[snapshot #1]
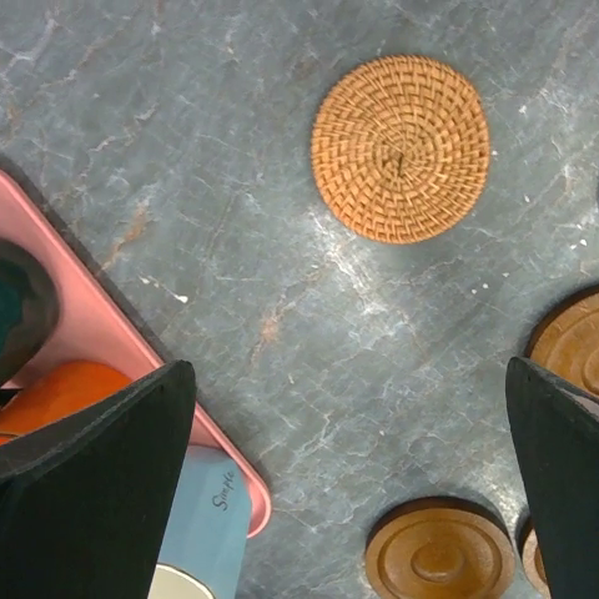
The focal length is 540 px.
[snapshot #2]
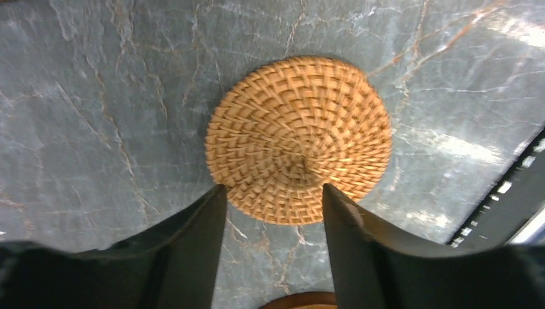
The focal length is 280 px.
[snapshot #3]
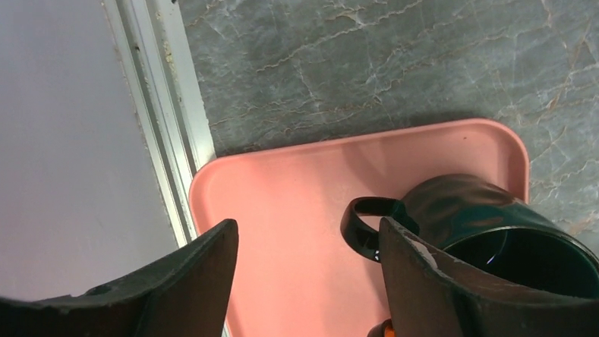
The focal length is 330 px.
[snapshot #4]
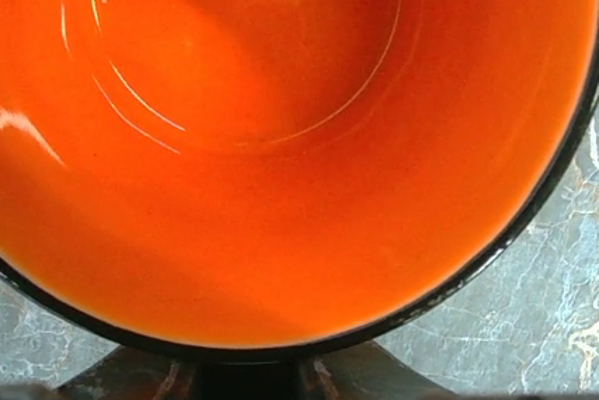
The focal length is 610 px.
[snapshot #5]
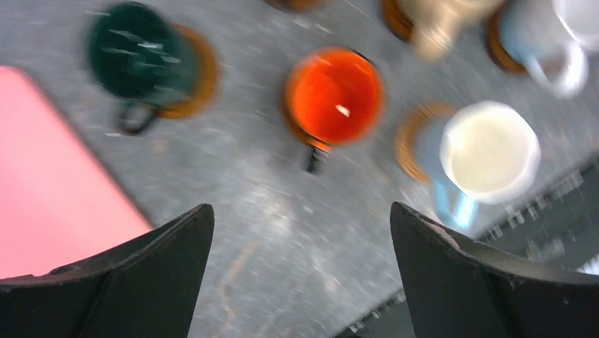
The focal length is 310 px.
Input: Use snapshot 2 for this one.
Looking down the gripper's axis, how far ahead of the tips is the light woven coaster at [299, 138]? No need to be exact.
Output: 15 millimeters.
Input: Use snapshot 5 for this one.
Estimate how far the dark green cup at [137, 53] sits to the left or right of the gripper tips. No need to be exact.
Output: 160 millimeters to the left.
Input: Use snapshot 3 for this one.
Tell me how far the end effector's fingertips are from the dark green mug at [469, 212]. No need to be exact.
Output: 76 millimeters.
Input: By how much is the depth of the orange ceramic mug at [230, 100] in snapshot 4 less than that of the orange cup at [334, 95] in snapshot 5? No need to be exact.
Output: 165 millimeters.
